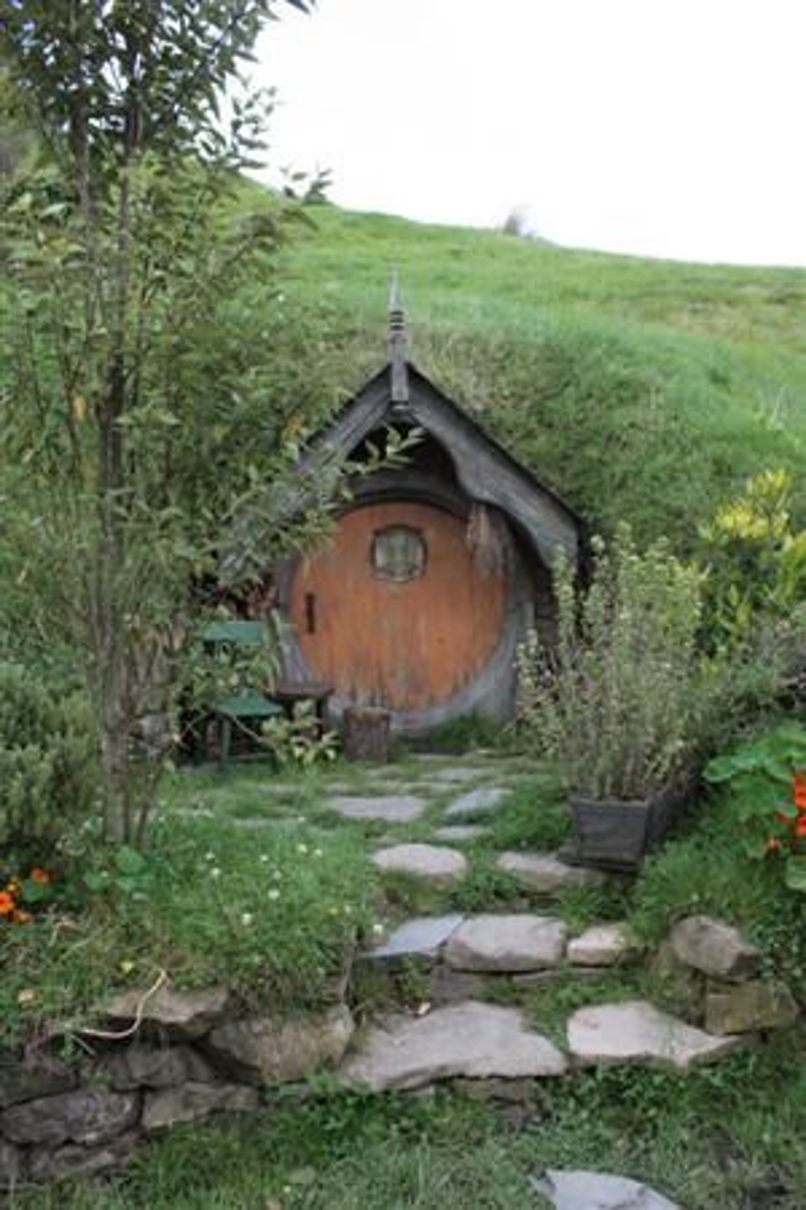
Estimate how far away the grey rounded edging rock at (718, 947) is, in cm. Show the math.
Endpoints: (672, 928), (754, 968)
Actual size ≈ 31.5 cm
Size in pixels = √((754 - 672)² + (968 - 928)²) = 91 px
Focal length ≈ 1160 px
Depth = focal length · actual size / size in pixels = 1160 · 31.5 / 91 = 401.5 cm
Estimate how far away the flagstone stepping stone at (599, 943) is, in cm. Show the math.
Endpoints: (565, 953), (640, 943)
Actual size ≈ 27.8 cm
Size in pixels = √((640 - 565)² + (953 - 943)²) = 76 px
Depth = focal length · actual size / size in pixels = 1160 · 27.8 / 76 = 424.3 cm
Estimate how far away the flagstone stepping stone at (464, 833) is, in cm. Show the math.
Endpoints: (432, 835), (488, 834)
Actual size ≈ 24.7 cm
Size in pixels = √((488 - 432)² + (835 - 834)²) = 56 px
Depth = focal length · actual size / size in pixels = 1160 · 24.7 / 56 = 511.6 cm
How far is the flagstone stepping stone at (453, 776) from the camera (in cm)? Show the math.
Endpoints: (433, 774), (480, 773)
Actual size ≈ 25.9 cm
Size in pixels = √((480 - 433)² + (774 - 773)²) = 47 px
Depth = focal length · actual size / size in pixels = 1160 · 25.9 / 47 = 639.2 cm
